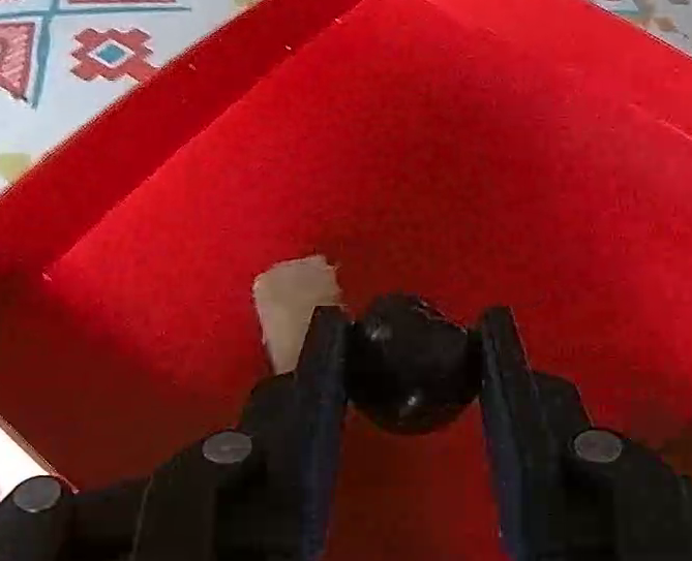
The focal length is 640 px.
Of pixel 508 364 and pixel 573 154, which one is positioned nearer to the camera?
pixel 508 364

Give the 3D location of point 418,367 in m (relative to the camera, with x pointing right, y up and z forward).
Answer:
(0.013, -0.016, 0.114)

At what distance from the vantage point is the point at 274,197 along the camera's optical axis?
0.596 feet

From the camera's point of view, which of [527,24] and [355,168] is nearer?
[355,168]

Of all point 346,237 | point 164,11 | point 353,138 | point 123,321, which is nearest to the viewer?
point 123,321

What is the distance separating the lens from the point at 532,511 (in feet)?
0.247

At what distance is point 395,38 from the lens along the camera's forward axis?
0.756ft

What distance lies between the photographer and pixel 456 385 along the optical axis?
0.114 metres

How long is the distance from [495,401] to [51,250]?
11.7 cm

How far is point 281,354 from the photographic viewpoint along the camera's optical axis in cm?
13.4

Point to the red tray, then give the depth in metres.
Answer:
(623, 103), 0.231 metres

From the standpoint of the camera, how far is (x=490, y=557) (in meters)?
0.136

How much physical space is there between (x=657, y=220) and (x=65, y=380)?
0.189 meters

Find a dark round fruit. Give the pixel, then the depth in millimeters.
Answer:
(411, 377), 114 millimeters

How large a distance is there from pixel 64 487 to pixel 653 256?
18.2cm

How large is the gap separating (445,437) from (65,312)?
0.099m

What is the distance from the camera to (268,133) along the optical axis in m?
0.194

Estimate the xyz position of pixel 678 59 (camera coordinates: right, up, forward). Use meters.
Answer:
(0.126, 0.081, 0.207)

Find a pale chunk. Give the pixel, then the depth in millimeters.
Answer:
(292, 294), 140 millimeters

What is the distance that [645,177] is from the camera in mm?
211
